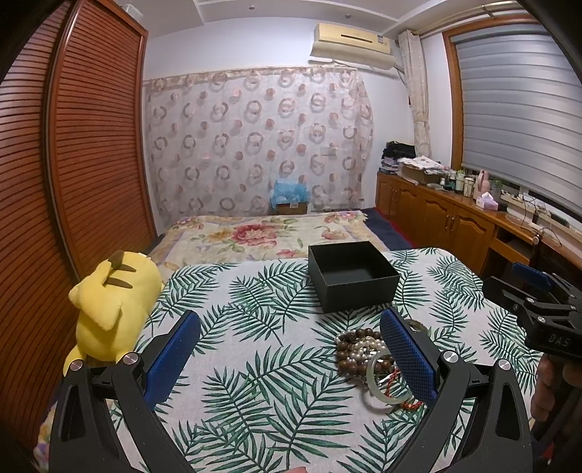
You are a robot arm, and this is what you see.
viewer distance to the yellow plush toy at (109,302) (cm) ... 41.5
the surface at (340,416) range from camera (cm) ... 18.8
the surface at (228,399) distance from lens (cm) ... 20.9
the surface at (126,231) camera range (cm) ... 92.2
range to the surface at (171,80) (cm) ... 150.3
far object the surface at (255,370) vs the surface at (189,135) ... surface at (189,135)
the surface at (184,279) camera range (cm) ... 42.3
